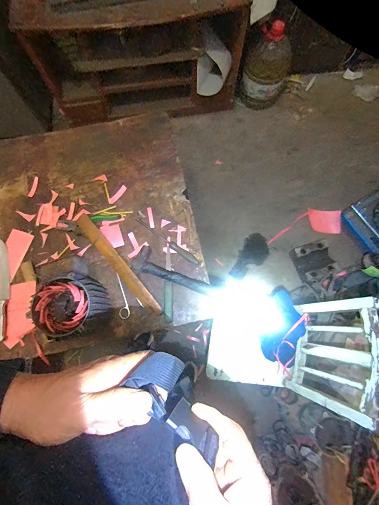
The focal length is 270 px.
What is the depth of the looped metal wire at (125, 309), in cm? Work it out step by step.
Edge pixels: (118, 275), (121, 318)
Real span across the line of sight ≈ 12.8 cm
Span in the image = sqrt((121 - 118)^2 + (318 - 275)^2) = 43 px
Distance = focal length * real span / span in the image = 270 * 12.8 / 43 = 80.4 cm
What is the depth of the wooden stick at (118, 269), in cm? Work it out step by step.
Edge pixels: (79, 217), (159, 315)
Real span across the line of sight ≈ 37.1 cm
Span in the image = sqrt((159 - 79)^2 + (315 - 217)^2) = 127 px
Distance = focal length * real span / span in the image = 270 * 37.1 / 127 = 78.9 cm
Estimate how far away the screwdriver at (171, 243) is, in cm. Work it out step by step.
Edge pixels: (135, 217), (200, 265)
Real span across the line of sight ≈ 24.8 cm
Span in the image = sqrt((200 - 135)^2 + (265 - 217)^2) = 81 px
Distance = focal length * real span / span in the image = 270 * 24.8 / 81 = 82.7 cm
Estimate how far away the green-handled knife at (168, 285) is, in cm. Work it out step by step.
Edge pixels: (168, 244), (168, 323)
Real span across the line of sight ≈ 23.4 cm
Span in the image = 323 - 244 = 79 px
Distance = focal length * real span / span in the image = 270 * 23.4 / 79 = 80.0 cm
